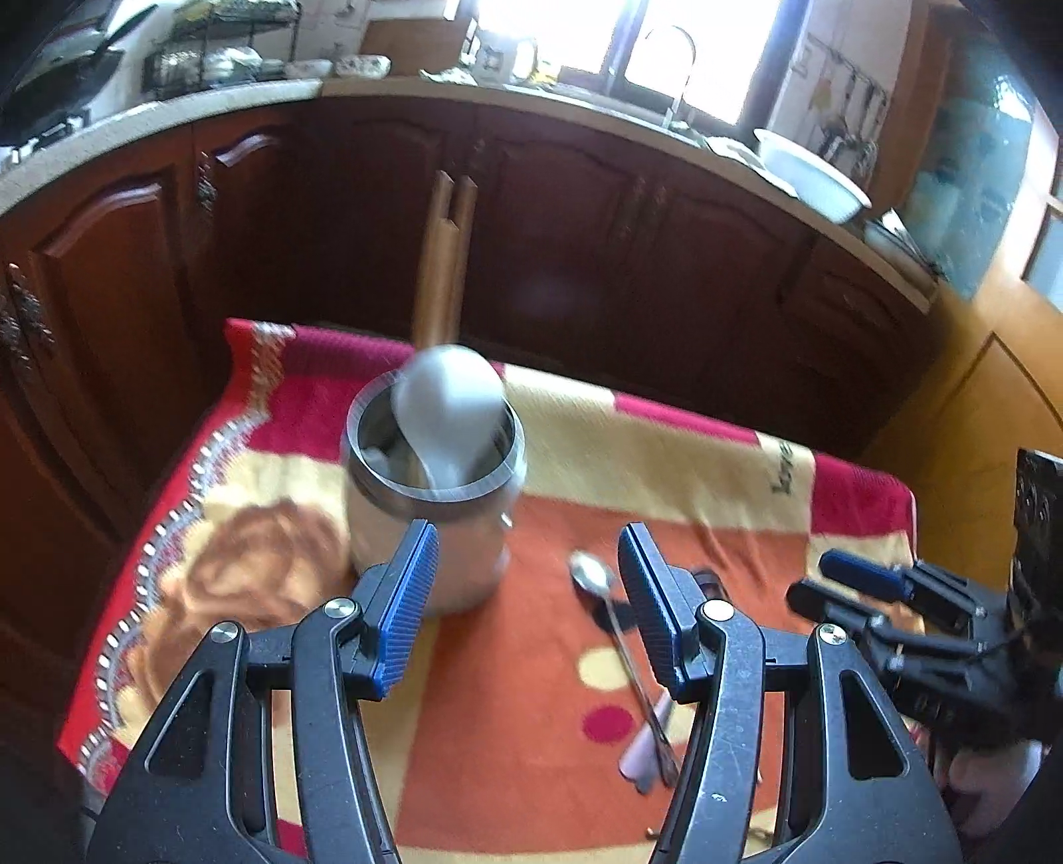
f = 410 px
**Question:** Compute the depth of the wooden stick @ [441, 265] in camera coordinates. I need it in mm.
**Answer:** 191

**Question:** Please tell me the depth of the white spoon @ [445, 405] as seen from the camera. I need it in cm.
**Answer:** 19.6

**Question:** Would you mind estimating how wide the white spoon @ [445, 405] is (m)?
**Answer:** 0.054

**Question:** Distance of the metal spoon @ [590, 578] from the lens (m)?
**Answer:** 0.287

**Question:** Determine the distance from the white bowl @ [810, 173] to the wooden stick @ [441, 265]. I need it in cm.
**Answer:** 104.6

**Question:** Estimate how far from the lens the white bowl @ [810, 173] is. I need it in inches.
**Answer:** 26.4

